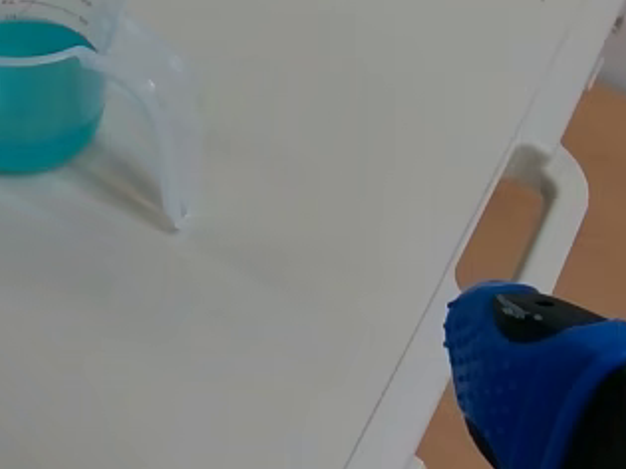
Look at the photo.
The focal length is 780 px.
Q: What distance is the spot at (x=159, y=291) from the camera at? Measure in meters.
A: 0.339 m.
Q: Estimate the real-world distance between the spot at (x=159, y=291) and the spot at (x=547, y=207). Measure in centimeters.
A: 22.2 cm.
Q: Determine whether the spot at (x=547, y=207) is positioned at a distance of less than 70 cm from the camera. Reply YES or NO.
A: YES.
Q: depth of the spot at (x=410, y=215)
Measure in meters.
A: 0.396 m.
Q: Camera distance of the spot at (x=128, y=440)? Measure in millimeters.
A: 300 mm.
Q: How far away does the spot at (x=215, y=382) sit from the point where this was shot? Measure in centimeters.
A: 32.4 cm.
